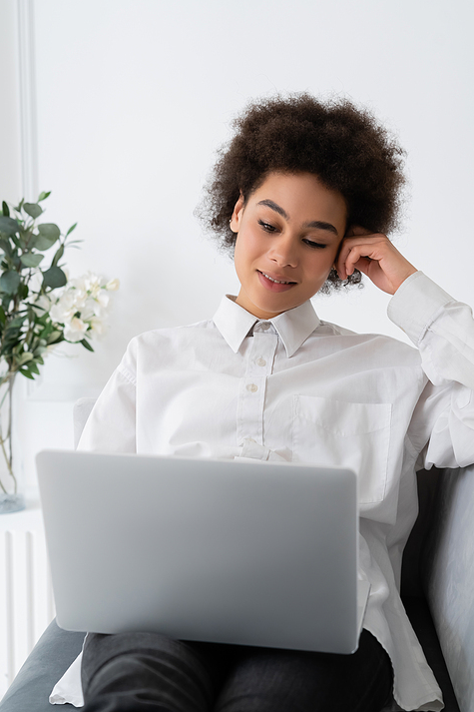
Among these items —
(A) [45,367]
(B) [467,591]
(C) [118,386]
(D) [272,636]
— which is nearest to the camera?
(D) [272,636]

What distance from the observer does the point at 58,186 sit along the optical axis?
2.15 meters

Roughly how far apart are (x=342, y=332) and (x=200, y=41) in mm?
1253

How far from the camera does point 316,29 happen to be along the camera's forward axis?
1.96m

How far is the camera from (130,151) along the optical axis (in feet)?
6.90

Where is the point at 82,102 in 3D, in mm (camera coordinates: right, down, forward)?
(-508, -832, 2112)

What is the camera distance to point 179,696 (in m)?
0.71

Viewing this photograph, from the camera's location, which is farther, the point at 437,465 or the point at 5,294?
the point at 5,294

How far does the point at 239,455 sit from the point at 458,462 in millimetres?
350

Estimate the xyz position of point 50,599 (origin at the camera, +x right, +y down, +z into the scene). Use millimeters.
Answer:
(-541, 705, 1866)

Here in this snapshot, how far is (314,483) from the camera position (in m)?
0.64

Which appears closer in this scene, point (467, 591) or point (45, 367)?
point (467, 591)

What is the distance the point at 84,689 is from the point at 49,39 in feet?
6.53

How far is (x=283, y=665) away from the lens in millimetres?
767

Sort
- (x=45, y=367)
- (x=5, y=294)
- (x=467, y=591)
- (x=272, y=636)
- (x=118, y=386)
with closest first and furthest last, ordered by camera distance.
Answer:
(x=272, y=636) → (x=467, y=591) → (x=118, y=386) → (x=5, y=294) → (x=45, y=367)

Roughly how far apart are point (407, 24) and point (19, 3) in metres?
1.24

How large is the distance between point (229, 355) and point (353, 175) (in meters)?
0.39

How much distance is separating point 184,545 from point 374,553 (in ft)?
1.54

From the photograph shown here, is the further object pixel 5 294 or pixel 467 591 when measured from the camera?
pixel 5 294

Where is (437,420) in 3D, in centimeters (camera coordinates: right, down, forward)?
(34, 11, 108)

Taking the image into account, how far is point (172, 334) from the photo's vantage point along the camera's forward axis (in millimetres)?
1223

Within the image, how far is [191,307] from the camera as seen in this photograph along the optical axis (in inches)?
83.1

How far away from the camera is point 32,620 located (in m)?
1.87
